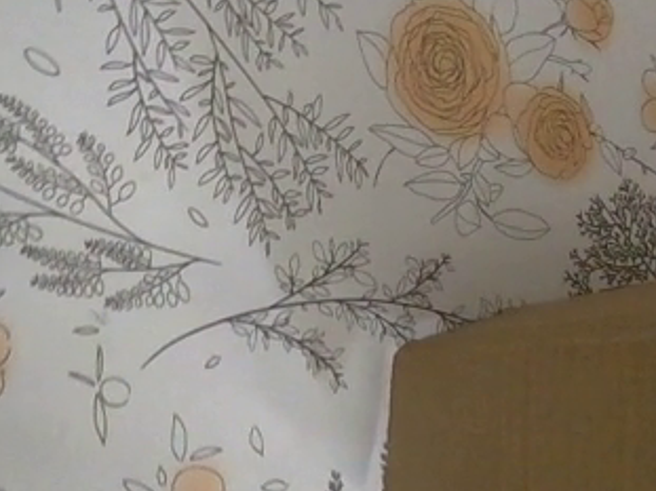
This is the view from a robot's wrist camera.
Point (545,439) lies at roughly 148 mm from the camera.
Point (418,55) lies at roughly 225 mm from the camera.
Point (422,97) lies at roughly 225 mm from the camera.
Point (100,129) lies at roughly 184 mm from the camera.
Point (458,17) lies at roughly 232 mm from the camera.
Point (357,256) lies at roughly 211 mm from the camera.
